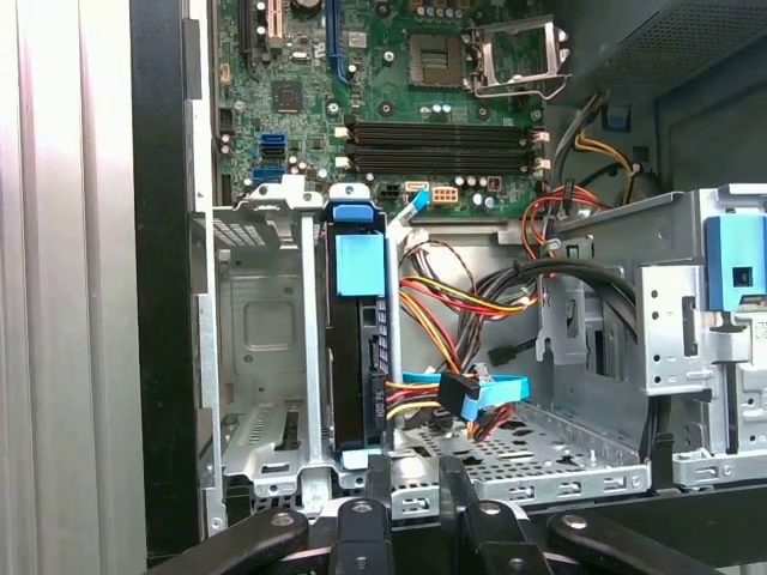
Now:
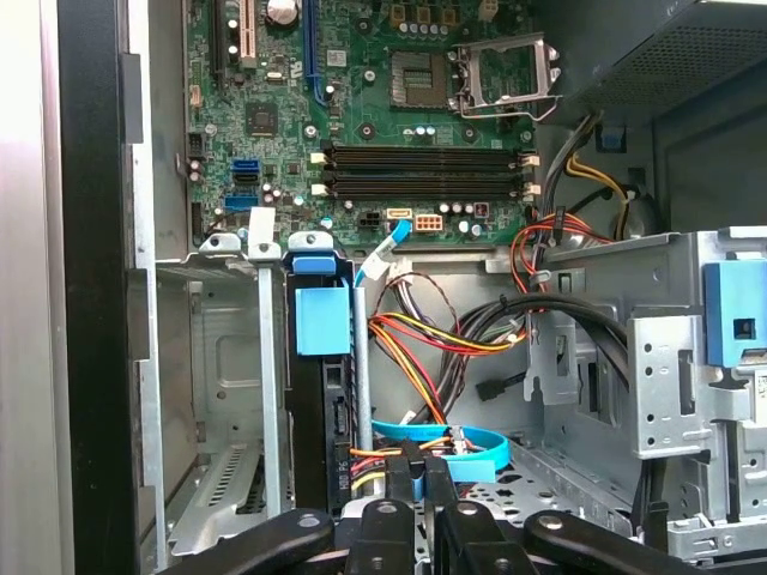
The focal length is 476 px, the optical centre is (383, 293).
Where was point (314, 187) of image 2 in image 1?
[338, 159]
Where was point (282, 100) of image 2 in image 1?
[306, 78]
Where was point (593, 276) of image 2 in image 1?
[601, 241]
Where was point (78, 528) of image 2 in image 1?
[147, 441]
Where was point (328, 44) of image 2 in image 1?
[350, 27]
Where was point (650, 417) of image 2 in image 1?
[656, 357]
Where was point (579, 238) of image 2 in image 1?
[586, 212]
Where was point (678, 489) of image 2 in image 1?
[682, 428]
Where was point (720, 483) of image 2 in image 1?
[720, 420]
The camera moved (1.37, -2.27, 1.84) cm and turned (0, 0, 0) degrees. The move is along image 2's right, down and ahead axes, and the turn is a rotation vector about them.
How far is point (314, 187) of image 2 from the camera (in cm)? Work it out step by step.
Match in image 1: (338, 159)
Lens distortion: small
With the camera's turn undone = (338, 159) rotated by (0, 0, 0) degrees = (338, 159)
Parallax in y = 159 − 187 = -28 px
Pixels from centre = 159 − 293 = -134 px
Depth = (focal length × move down − pixels from centre × move ahead) ÷ parallax = (476 × (-2.27) − (-134) × 1.84) ÷ (-28) = (-1080.52 − (-246.56)) ÷ (-28) = -833.96 ÷ (-28) = 29.8 cm
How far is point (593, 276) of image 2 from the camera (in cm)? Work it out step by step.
Match in image 1: (601, 241)
Lens distortion: small
With the camera's turn undone = (601, 241) rotated by (0, 0, 0) degrees = (601, 241)
Parallax in y = 241 − 276 = -35 px
Pixels from centre = 241 − 293 = -52 px
Depth = (focal length × move down − pixels from centre × move ahead) ÷ parallax = (476 × (-2.27) − (-52) × 1.84) ÷ (-35) = (-1080.52 − (-95.68)) ÷ (-35) = -984.84 ÷ (-35) = 28.1 cm
